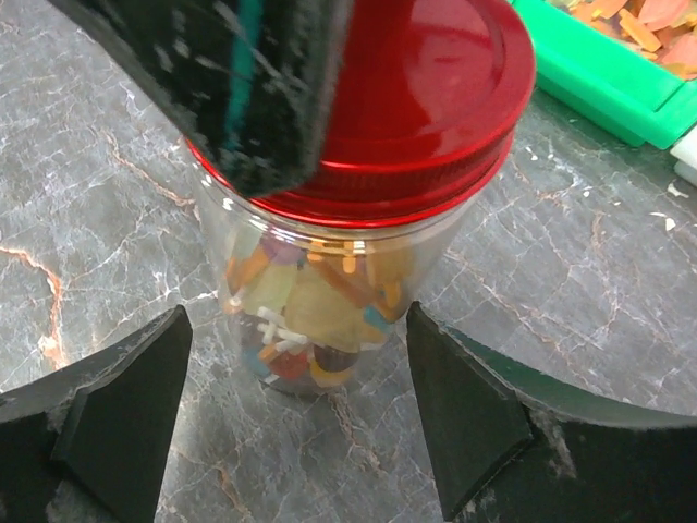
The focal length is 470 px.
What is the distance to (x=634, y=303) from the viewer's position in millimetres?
221

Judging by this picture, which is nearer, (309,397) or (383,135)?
(383,135)

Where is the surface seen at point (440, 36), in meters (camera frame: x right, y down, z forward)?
(0.015, -0.038, 0.081)

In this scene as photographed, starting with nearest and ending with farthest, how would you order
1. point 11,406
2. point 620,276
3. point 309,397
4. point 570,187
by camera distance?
1. point 11,406
2. point 309,397
3. point 620,276
4. point 570,187

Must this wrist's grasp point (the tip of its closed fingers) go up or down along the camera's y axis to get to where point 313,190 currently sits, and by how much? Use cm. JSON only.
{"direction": "up", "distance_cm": 2.8}

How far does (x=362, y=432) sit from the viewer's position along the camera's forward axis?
0.170 metres

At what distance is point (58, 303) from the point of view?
171 millimetres

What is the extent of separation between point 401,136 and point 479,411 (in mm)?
55

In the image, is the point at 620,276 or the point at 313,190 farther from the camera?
the point at 620,276

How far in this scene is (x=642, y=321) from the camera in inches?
8.53

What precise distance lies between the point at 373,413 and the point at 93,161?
16.6 centimetres

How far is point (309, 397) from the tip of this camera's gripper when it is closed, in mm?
40

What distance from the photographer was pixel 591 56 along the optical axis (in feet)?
0.798

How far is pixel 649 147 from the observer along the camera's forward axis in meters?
0.277

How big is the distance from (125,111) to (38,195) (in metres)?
0.061

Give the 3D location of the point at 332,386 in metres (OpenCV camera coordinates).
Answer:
(-0.006, 0.043, 0.162)

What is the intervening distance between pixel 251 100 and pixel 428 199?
34 millimetres

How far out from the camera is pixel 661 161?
0.896 ft

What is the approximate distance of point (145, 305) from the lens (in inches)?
7.00

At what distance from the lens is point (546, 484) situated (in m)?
0.069

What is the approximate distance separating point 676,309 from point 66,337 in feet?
0.843

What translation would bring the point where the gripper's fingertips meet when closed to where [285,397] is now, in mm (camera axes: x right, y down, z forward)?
(-7, 32, 22)

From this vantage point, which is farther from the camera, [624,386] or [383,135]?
[624,386]

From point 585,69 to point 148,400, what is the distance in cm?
24.9

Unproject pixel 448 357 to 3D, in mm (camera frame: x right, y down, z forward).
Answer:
(23, 22, 111)

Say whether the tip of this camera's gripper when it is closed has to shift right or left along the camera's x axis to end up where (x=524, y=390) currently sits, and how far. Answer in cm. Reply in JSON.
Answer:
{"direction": "right", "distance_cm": 4.7}

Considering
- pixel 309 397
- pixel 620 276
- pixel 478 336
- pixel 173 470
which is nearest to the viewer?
pixel 173 470
